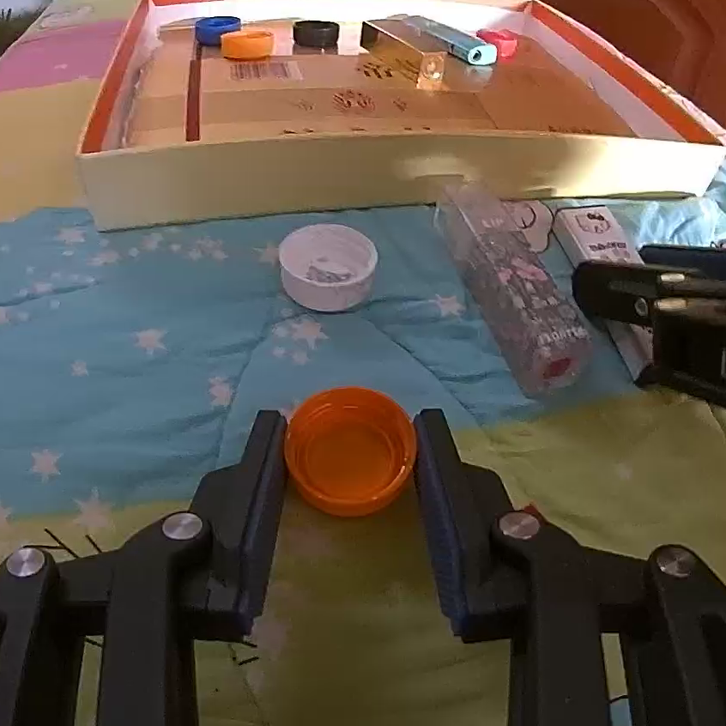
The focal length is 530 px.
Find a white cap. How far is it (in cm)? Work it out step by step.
Position in the image: (329, 265)
Endpoints: (280, 268), (376, 268)
Size in the image = 376 - 280 = 96 px
Real size ≈ 3.0 cm
Distance = focal length × real size / size in the image = 530 × 3.0 / 96 = 16.6 cm
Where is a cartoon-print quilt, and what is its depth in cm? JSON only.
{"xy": [33, 359], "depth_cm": 13.7}
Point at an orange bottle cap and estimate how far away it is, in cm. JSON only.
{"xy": [350, 460], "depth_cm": 11.7}
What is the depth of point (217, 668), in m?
0.090
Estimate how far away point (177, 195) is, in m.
0.176
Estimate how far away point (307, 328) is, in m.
0.159
